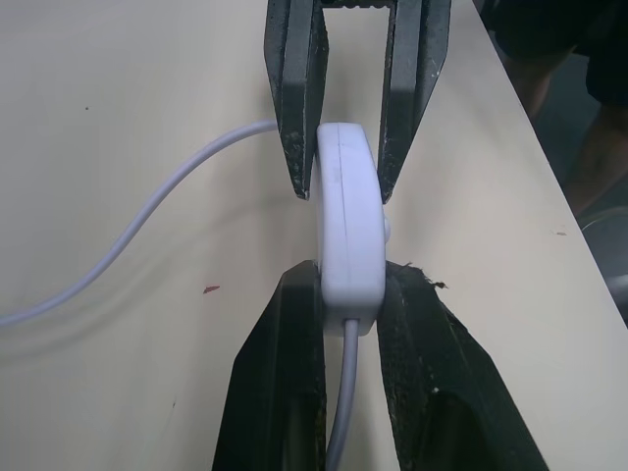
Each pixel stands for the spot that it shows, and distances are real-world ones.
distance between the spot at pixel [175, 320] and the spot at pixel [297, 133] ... 10.0cm
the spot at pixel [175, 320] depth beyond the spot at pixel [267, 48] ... 5.2cm
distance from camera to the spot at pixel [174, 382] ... 14.5cm
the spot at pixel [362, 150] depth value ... 9.4cm
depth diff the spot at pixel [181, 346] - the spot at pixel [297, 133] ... 5.2cm
